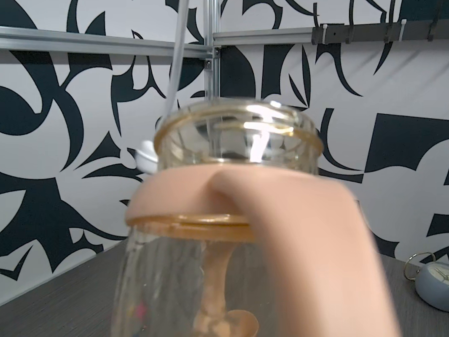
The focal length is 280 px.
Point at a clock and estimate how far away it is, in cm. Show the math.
Position in the image: (444, 286)
Edges: (427, 303), (448, 263)
Apparent size = √((448 − 427)² + (303 − 263)²) = 45 px
Actual size ≈ 8.6 cm
Depth = focal length × actual size / apparent size = 280 × 8.6 / 45 = 53.5 cm
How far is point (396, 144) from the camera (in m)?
0.659
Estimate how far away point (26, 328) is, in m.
0.464
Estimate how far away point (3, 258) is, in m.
0.524
